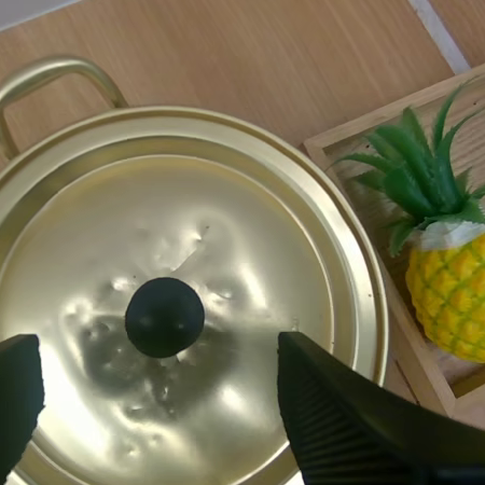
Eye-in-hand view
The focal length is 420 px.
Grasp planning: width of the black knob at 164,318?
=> Just about 28 mm.
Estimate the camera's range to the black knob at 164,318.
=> Looks like 143 mm.
